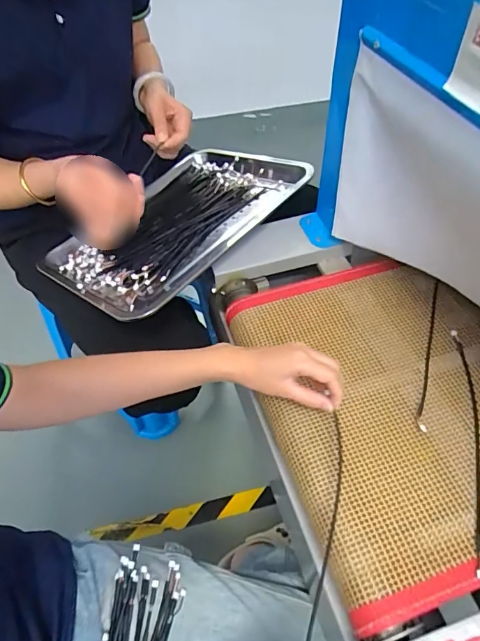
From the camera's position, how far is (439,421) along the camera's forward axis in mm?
481

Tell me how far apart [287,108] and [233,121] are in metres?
0.250

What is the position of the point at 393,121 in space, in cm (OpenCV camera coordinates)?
(16.5, -21.4, 48.1)

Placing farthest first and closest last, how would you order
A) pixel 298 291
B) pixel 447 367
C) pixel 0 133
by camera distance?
pixel 0 133, pixel 298 291, pixel 447 367

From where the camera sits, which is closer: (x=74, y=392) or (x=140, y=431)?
(x=74, y=392)

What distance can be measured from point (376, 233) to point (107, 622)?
58.1 cm

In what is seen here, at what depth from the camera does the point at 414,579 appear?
1.289ft

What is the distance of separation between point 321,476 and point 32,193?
0.535m

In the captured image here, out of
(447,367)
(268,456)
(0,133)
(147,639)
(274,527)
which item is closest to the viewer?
(147,639)

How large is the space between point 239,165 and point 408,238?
0.341 metres

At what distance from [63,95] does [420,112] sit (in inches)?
20.68

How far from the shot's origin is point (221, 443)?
114.2cm

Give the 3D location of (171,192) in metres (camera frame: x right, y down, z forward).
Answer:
(-0.116, -0.217, 0.755)

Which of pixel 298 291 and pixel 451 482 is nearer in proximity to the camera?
pixel 451 482

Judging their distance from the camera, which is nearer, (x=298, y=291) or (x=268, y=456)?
(x=298, y=291)

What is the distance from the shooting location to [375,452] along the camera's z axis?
473 millimetres

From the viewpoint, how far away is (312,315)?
58.8 cm

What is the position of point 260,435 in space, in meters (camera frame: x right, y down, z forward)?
(0.053, 0.295, 1.139)

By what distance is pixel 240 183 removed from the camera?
74.8 cm

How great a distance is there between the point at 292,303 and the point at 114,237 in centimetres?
25.0

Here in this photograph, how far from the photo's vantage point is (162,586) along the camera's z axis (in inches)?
18.19

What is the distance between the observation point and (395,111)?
0.466m

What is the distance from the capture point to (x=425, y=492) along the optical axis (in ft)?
1.443
